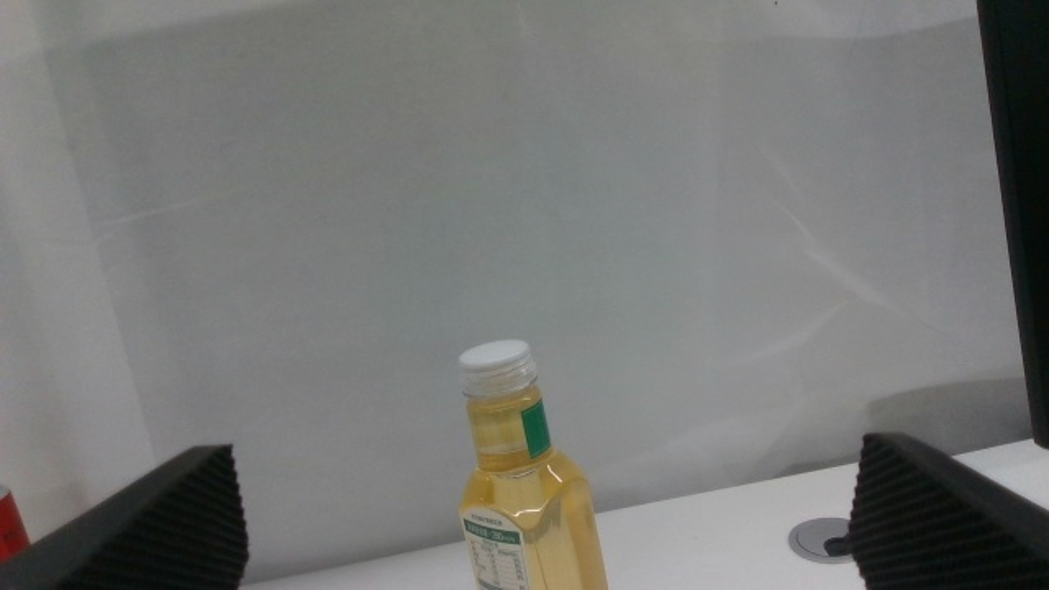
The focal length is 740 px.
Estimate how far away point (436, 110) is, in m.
0.549
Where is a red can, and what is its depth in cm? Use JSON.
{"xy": [12, 530], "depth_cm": 51.5}
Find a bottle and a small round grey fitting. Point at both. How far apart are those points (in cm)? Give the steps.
Bottle: at (526, 508), depth: about 36.0 cm
Small round grey fitting: at (817, 535), depth: about 52.0 cm
Gap across the image: about 21.2 cm
Depth gap = 52.0 - 36.0 = 16.0 cm
Total distance = sqrt(gap across the image^2 + depth gap^2) = sqrt(21.2^2 + 16.0^2) = 26.6 cm
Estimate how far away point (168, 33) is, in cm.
52.1
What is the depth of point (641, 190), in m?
0.579
